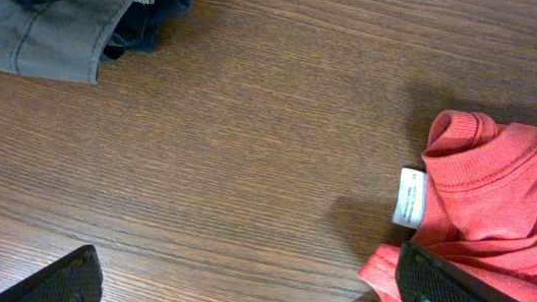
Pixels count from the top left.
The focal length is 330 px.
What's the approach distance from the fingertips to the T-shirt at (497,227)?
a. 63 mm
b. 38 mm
a.
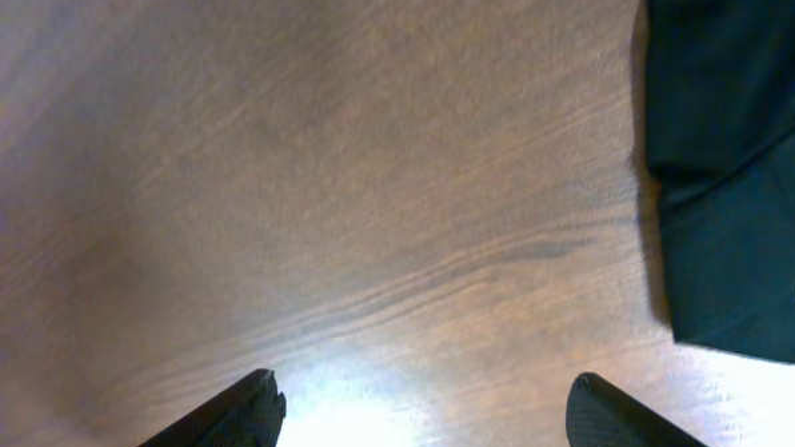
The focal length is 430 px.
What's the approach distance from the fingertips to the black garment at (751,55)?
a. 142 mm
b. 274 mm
a.
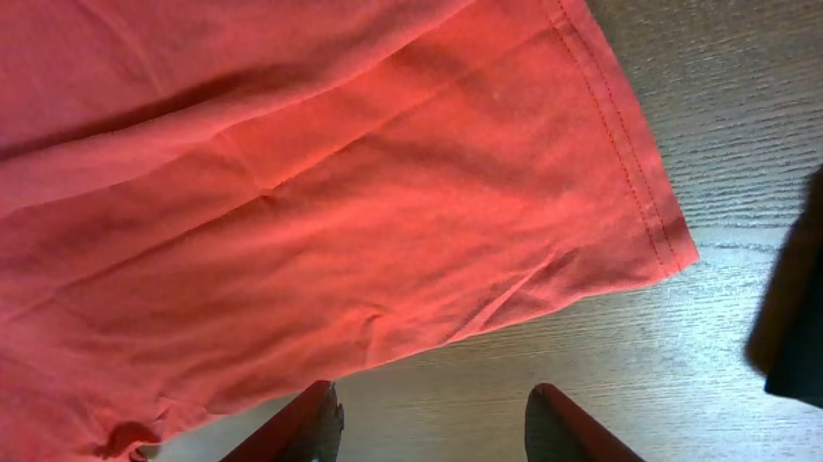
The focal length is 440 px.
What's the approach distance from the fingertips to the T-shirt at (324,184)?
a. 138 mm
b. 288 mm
a.
